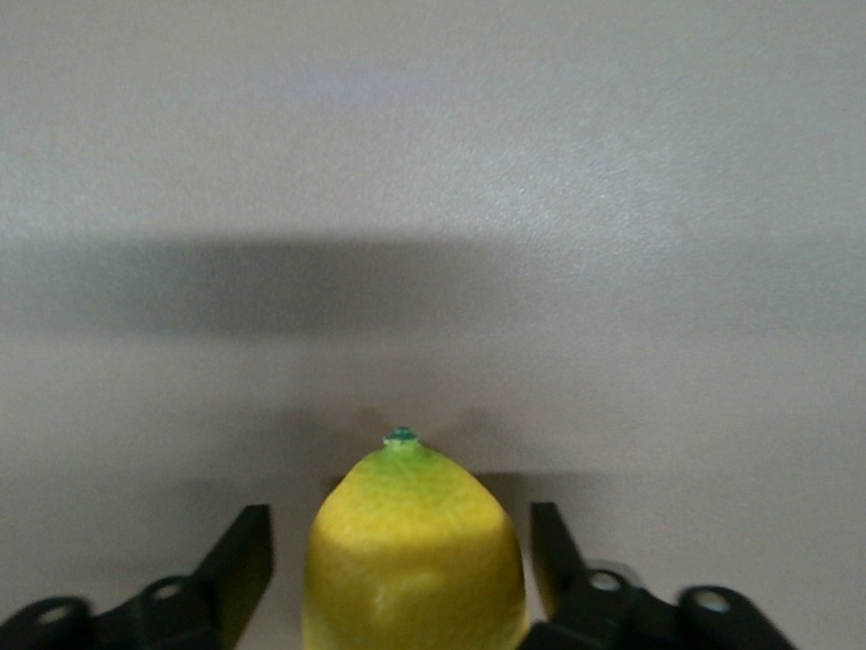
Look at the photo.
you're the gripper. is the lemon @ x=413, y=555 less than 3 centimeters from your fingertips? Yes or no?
No.

